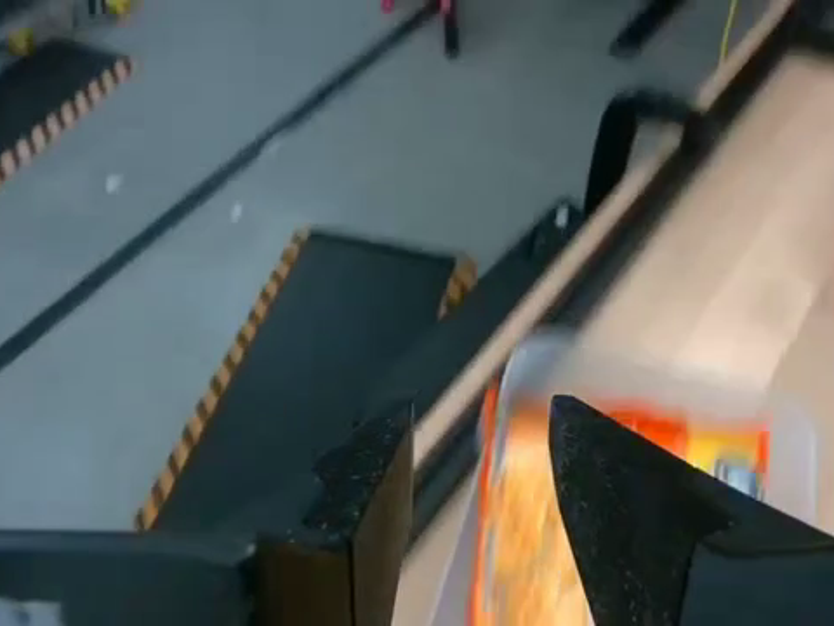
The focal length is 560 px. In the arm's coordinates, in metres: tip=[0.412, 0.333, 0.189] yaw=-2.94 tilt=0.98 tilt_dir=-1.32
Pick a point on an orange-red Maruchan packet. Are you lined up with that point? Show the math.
Orange-red Maruchan packet: pixel (529, 592)
Going straight down, the gripper lands at: (481, 555)
Gap right in the picture ≈ 0.016 m
Gap up in the picture ≈ -0.012 m
Picture right, in the arm's axes = (cos(yaw), sin(yaw)) = (cos(-2.94), sin(-2.94)) = (-0.980, -0.200)
Picture up, in the arm's axes = (-sin(yaw), cos(yaw)) = (0.200, -0.980)
Move = gap right · picture right + gap up · picture up = 0.016 · (-0.980, -0.200) + (-0.012) · (0.200, -0.980) = (-0.018, 0.009) m
Goal = tip + move = (0.412, 0.333) + (-0.018, 0.009) = (0.394, 0.342) m
Length of the move = √((-0.018)² + 0.009²) = 0.02012 m
Lined up (within 0.02 m)? 0.02012 ≥ 0.02, so no
